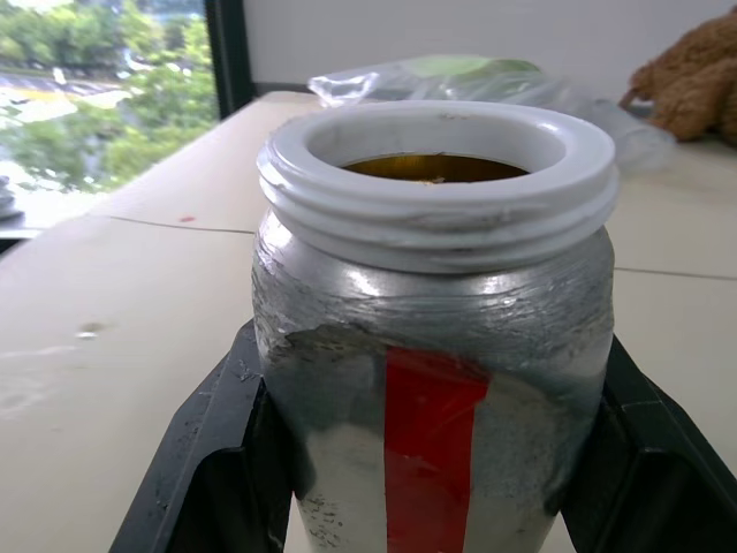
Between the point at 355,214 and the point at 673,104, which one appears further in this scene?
the point at 673,104

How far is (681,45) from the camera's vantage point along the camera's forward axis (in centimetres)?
45.3

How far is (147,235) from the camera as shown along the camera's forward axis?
261 mm

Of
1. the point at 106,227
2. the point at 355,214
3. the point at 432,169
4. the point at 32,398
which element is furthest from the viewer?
the point at 106,227

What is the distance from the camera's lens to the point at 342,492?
6.5 centimetres

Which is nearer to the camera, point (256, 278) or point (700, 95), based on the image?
point (256, 278)

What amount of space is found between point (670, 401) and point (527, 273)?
0.099ft

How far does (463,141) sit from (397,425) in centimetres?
4.4

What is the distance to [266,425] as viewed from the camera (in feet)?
0.207

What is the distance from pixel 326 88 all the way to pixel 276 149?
538 millimetres

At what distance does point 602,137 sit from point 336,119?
38mm

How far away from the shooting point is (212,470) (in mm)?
57

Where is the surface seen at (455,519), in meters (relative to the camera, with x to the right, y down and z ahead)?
(0.012, 0.033, 0.062)

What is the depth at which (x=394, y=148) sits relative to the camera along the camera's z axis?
0.072 m

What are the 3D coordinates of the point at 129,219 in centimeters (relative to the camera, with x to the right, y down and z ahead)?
(-14.6, -3.6, 27.9)

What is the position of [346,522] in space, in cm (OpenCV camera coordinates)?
(-0.3, 3.7, 6.8)

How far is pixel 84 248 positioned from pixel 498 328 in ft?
0.842

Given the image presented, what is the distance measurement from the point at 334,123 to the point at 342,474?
0.051 meters

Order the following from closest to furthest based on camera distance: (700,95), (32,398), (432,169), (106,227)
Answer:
(432,169) → (32,398) → (106,227) → (700,95)

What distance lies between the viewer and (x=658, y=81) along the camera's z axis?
464 millimetres

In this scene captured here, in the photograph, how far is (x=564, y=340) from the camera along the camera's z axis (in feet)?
0.183

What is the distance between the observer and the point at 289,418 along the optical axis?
0.064 metres
